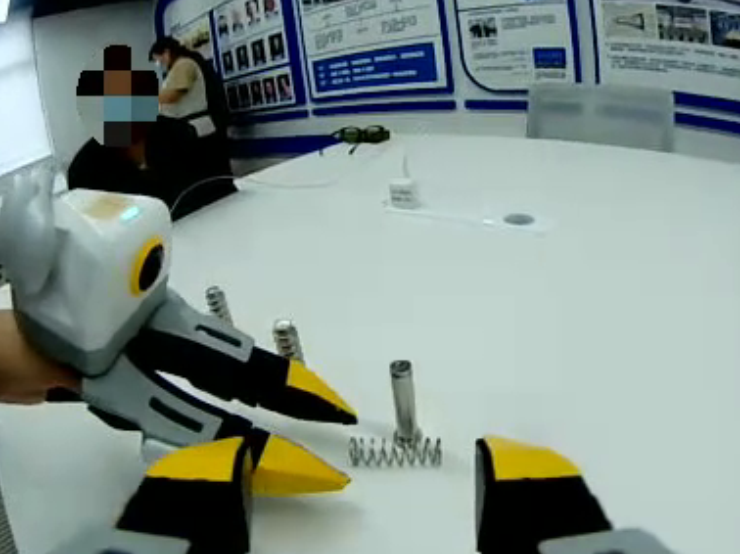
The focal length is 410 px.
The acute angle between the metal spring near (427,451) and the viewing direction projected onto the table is 79 degrees.
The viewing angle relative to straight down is 62 degrees.
